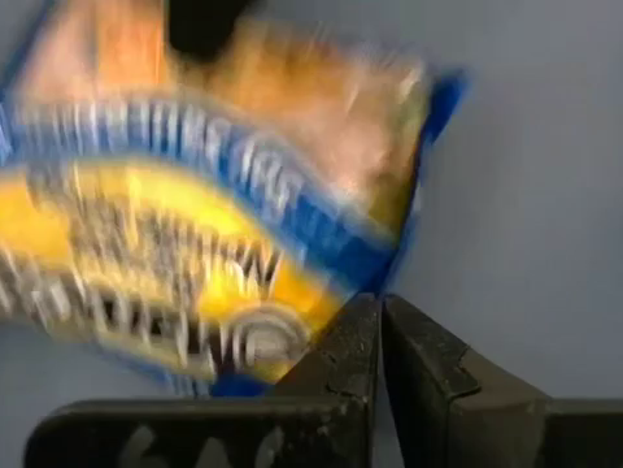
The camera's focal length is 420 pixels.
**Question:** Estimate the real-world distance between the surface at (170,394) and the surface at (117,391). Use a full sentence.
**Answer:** The straight-line distance between the surface at (170,394) and the surface at (117,391) is 0.016 meters.

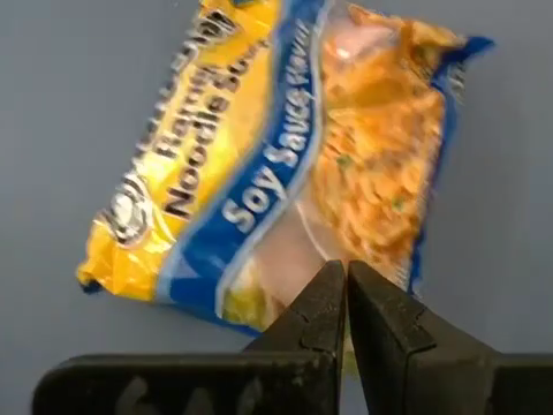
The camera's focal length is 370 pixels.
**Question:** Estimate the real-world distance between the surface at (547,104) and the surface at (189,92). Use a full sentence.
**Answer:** The straight-line distance between the surface at (547,104) and the surface at (189,92) is 0.141 meters.

